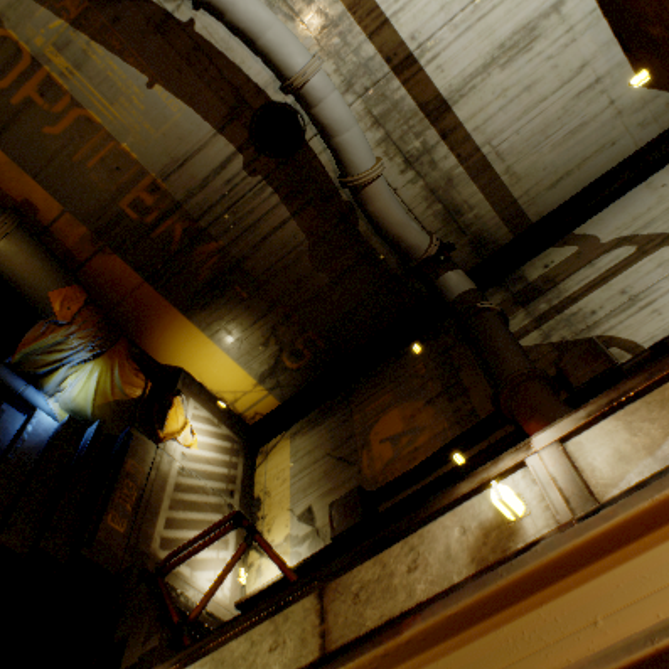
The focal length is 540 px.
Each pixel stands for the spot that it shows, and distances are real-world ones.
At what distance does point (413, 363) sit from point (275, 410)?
295 centimetres

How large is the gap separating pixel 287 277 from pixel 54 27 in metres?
4.89

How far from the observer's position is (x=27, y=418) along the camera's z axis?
7522 millimetres

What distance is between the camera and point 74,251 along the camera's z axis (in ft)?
27.5

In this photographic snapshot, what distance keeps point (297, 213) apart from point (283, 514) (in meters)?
4.58

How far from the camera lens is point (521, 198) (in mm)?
8477

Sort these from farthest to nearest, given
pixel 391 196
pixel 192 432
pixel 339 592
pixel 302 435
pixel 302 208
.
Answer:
pixel 302 435
pixel 192 432
pixel 302 208
pixel 391 196
pixel 339 592

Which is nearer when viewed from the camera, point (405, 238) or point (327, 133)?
point (327, 133)

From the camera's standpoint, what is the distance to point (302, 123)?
7.51 metres

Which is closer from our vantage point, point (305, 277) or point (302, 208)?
point (302, 208)

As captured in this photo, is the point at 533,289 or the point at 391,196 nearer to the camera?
the point at 391,196

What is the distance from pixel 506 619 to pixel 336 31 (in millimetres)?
7008

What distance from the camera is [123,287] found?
8783 millimetres

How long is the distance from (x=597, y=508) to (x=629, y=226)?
622 cm

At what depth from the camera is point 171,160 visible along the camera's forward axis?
773 centimetres

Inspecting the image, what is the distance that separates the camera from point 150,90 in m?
7.17

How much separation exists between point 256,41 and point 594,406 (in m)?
5.34

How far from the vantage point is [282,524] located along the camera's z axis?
8373 millimetres

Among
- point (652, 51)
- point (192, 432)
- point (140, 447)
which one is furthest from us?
point (192, 432)

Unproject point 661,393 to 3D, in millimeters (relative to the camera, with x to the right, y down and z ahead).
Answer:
(1618, 269, 2811)

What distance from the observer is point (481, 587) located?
8.34 feet

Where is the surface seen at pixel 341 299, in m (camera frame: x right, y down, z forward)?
(0.10, -0.66, 9.21)

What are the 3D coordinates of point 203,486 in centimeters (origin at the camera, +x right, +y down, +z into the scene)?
(-199, 220, 839)
